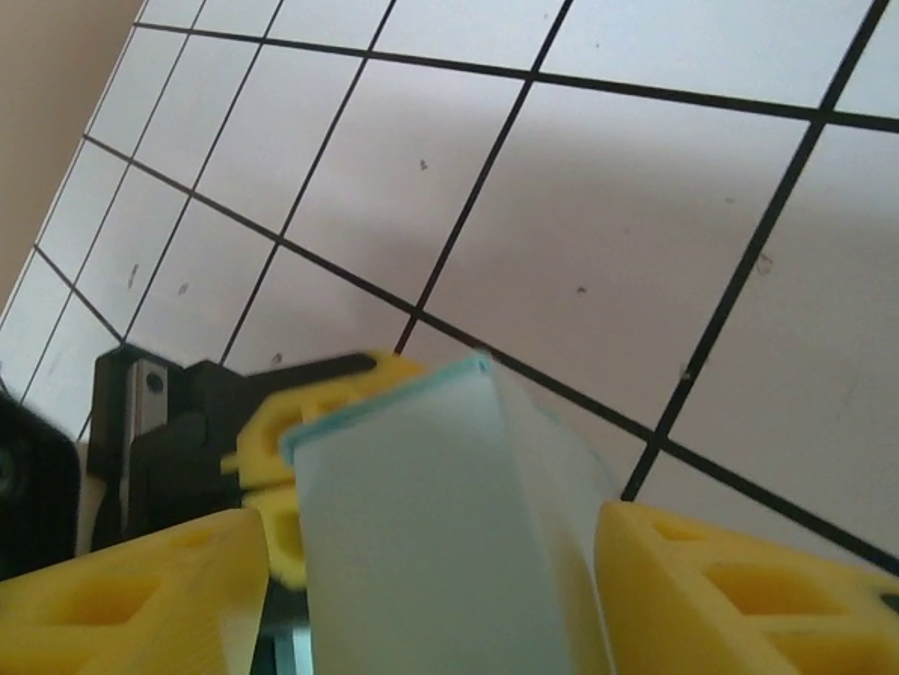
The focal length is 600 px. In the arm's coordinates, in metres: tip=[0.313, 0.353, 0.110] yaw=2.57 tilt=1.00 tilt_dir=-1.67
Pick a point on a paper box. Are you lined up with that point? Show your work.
Paper box: pixel (432, 539)
Spot straight below the gripper: (429, 539)
Offset right in the picture ≈ 0.005 m
Offset up in the picture ≈ 0.000 m
Picture right, in the arm's axes = (cos(yaw), sin(yaw)) = (cos(2.57), sin(2.57)) = (-0.841, 0.541)
Picture up, in the arm's axes = (-sin(yaw), cos(yaw)) = (-0.541, -0.841)
Move = offset right × picture right + offset up × picture up = 0.005 × (-0.841, 0.541) + 0.000 × (-0.541, -0.841) = (-0.004, 0.003) m
New position = tip + move = (0.313, 0.353) + (-0.004, 0.003) = (0.309, 0.356) m
Distance to move = √((-0.004)² + 0.003²) = 0.005 m
Lined up (within 0.02 m)? 0.005 < 0.02, so yes
